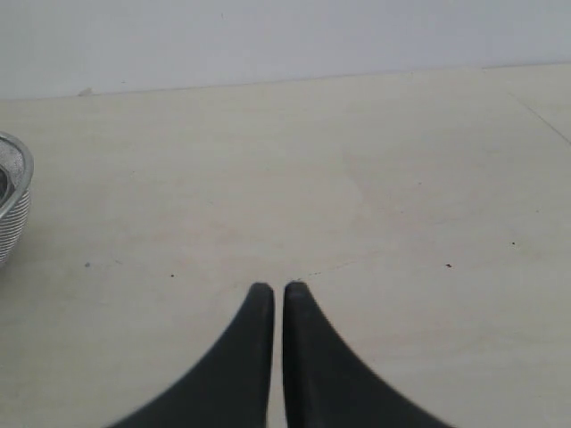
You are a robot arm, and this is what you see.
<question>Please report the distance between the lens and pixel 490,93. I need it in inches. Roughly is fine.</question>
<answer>Approx. 24 in.</answer>
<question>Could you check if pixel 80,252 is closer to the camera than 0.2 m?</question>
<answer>No.</answer>
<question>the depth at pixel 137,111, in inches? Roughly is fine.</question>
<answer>Approx. 24 in.</answer>
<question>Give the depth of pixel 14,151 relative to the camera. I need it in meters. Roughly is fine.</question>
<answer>Approx. 0.35 m.</answer>
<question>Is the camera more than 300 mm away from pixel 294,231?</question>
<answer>Yes.</answer>
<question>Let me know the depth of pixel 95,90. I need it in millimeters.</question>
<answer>Approx. 653 mm.</answer>
